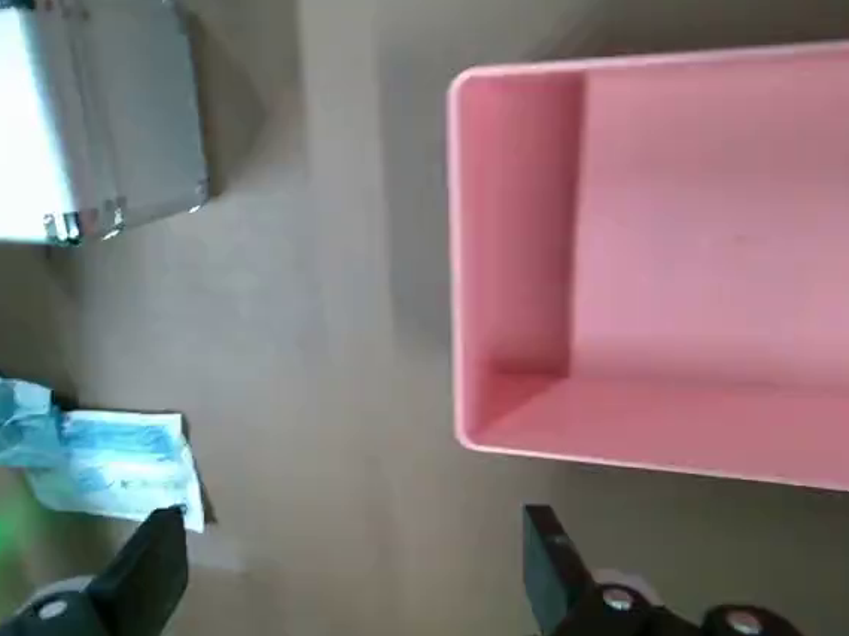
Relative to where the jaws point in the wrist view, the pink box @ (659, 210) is 0.094 m up.
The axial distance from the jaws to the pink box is 0.250 m.
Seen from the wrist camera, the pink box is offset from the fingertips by 0.191 m right.
